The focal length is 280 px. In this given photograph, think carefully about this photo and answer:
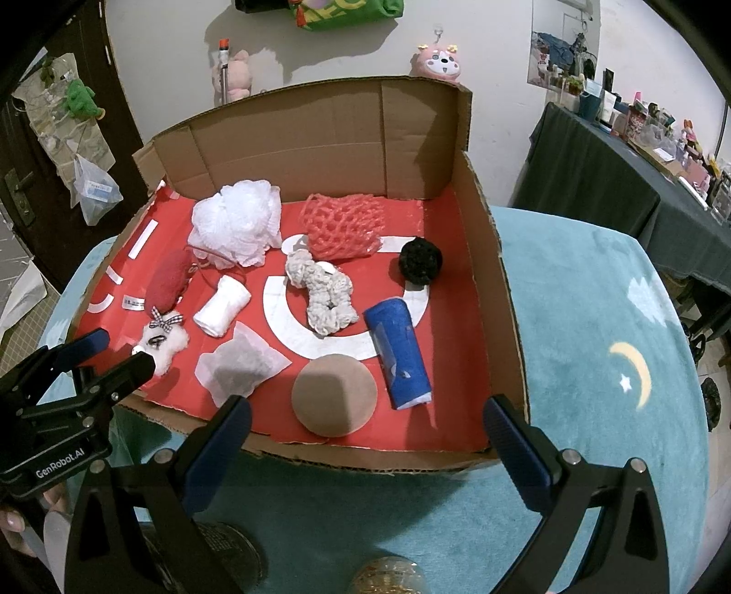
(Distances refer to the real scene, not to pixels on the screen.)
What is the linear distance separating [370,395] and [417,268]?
3.87 inches

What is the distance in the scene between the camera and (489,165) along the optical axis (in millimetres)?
955

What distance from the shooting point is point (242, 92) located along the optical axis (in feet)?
2.305

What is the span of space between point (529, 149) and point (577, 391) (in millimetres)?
1124

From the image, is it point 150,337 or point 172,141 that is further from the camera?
point 172,141

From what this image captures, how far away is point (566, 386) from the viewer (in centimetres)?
16.6

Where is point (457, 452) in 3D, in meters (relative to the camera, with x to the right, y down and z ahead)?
(0.052, 0.077, 0.142)

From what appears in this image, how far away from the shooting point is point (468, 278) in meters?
0.187

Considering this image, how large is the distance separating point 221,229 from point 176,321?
0.295ft

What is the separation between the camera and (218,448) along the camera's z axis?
0.244 ft

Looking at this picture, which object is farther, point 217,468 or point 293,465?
point 293,465

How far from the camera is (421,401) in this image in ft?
0.527

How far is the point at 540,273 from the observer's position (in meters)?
0.227

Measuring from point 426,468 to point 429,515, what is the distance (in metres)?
0.052

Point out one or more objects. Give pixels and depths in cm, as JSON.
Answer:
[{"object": "red-lined cardboard tray", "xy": [484, 228], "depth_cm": 15.8}]

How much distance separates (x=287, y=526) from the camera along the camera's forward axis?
0.133 meters

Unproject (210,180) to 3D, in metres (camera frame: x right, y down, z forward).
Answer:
(-0.192, -0.168, 0.277)

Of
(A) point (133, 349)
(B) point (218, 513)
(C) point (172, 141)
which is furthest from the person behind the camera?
(C) point (172, 141)
